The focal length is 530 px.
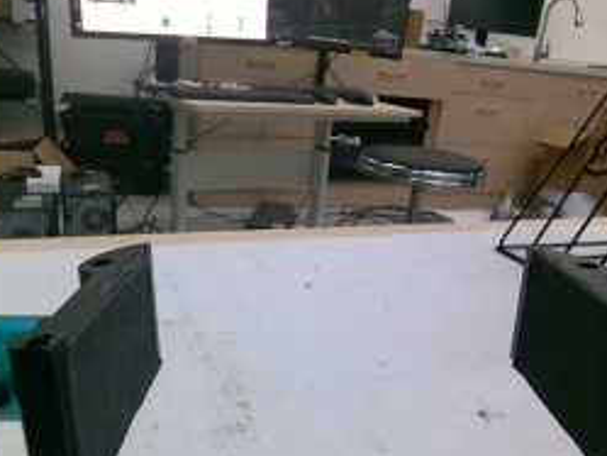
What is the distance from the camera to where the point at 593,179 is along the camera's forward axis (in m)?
2.839

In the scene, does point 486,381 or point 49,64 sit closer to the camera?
point 486,381

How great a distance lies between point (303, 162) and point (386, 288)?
1.754m

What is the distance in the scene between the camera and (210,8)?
1673mm

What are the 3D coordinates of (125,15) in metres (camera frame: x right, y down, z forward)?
(-0.522, -0.619, 1.554)

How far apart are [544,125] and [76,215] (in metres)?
2.668

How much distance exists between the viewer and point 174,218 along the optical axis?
1.889 m

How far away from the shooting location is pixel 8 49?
2759mm

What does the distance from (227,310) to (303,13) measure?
176.4 cm

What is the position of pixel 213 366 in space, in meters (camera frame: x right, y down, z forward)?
(-0.047, 0.072, 0.269)

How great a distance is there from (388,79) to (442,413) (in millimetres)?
2628

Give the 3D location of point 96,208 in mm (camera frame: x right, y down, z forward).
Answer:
(-639, -59, 1610)

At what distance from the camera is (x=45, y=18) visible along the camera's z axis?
2615 millimetres

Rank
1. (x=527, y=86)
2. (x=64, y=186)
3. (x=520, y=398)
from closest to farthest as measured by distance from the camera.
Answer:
(x=520, y=398)
(x=64, y=186)
(x=527, y=86)

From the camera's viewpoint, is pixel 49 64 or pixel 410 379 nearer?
pixel 410 379

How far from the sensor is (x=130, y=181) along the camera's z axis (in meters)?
2.700

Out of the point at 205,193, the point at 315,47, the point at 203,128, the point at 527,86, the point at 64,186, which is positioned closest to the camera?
the point at 64,186

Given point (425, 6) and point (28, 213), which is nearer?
point (28, 213)

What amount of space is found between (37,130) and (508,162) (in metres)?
2.658

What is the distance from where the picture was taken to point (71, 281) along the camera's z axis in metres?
0.345

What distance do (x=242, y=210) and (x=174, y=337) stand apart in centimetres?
242.3

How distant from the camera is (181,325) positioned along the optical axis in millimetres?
305

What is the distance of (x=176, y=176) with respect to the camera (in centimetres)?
184.8
